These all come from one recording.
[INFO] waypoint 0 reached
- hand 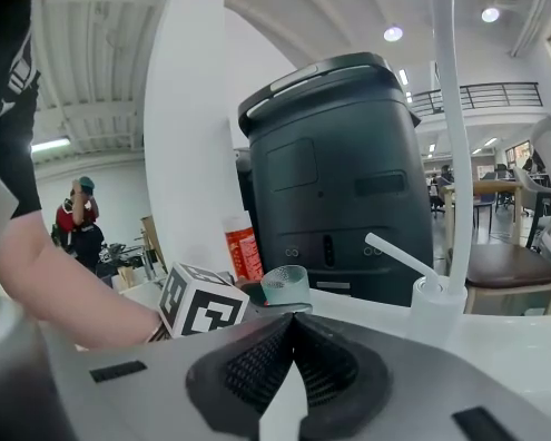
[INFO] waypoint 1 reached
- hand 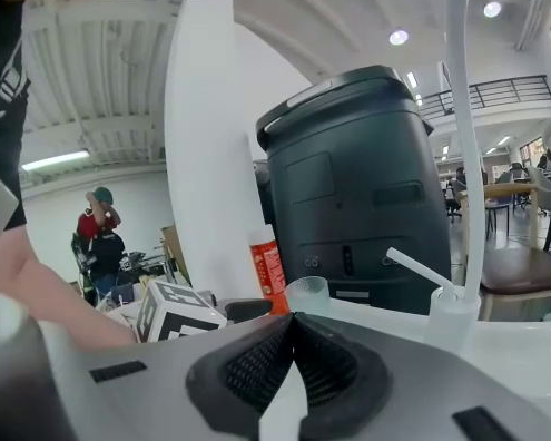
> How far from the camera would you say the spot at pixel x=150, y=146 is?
255.4 centimetres
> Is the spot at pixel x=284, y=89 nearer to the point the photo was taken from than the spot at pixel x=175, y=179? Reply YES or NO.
NO
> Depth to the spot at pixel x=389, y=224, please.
34.9 centimetres
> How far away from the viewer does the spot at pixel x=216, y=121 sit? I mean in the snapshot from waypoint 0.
46.3 centimetres
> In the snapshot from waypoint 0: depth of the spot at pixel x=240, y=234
31.9 centimetres
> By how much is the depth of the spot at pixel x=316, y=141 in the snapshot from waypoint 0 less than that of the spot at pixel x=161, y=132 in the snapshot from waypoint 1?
184.9 centimetres
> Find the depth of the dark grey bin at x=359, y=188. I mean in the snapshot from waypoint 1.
38.3 centimetres
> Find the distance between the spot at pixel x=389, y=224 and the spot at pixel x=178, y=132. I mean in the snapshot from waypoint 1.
58.4 centimetres
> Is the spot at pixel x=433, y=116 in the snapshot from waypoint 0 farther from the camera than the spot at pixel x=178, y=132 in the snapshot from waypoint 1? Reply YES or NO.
YES
